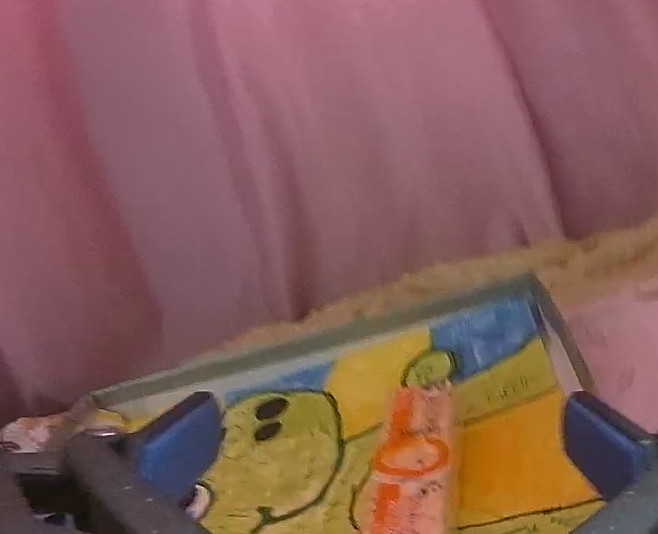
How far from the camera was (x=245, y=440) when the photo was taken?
0.371 meters

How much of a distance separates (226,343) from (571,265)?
33.2cm

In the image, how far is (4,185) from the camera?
47.5cm

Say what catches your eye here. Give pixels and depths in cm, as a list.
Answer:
- tray (561, 338): 30.1 cm

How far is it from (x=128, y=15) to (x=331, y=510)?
44.3cm

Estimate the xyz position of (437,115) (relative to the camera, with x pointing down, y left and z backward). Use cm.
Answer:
(-11.9, -8.3, -44.5)

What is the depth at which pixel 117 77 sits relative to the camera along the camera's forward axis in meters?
0.501

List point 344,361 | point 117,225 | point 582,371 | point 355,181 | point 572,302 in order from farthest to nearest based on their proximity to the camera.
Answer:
point 117,225 → point 355,181 → point 344,361 → point 572,302 → point 582,371

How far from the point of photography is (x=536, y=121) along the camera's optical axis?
17.41 inches

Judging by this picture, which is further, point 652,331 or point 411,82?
point 411,82

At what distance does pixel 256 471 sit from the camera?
1.102ft

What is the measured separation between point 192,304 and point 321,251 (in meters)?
0.148

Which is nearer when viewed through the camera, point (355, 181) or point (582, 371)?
point (582, 371)

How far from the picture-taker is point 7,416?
22.91 inches

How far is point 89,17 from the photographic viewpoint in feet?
1.585

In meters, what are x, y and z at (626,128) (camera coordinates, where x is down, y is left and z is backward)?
(-0.114, -0.243, -0.432)

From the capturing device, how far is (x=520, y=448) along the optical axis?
268mm

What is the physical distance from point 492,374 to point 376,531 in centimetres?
14.5
